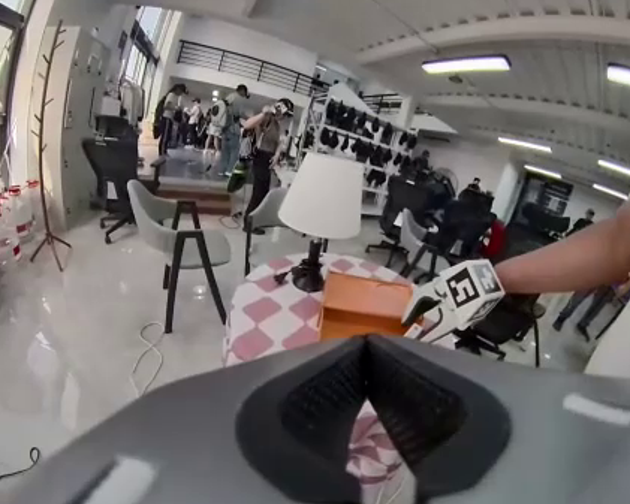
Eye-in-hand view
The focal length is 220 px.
The camera sees the spot at pixel 481,60 at a depth of 142 cm.
The range from the camera to the spot at pixel 531,337 is 154 cm.
Seen from the camera, the spot at pixel 461,156 lies further off than the spot at pixel 479,338 by about 277 cm.
